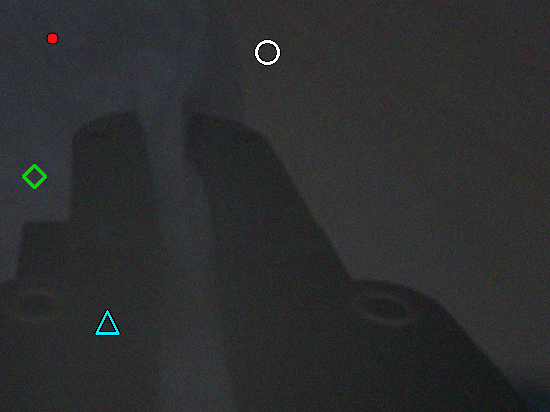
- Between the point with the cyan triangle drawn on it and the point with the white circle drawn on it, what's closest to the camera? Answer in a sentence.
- The point with the cyan triangle drawn on it is in front.
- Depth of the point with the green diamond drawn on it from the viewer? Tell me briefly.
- Approximately 4.3 in.
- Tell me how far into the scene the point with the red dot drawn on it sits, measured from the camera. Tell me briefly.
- Around 4.4 in.
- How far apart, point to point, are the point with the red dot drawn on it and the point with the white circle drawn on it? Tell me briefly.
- Straight line: 5.1 in.
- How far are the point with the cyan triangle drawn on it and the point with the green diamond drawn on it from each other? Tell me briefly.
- 1.6 in
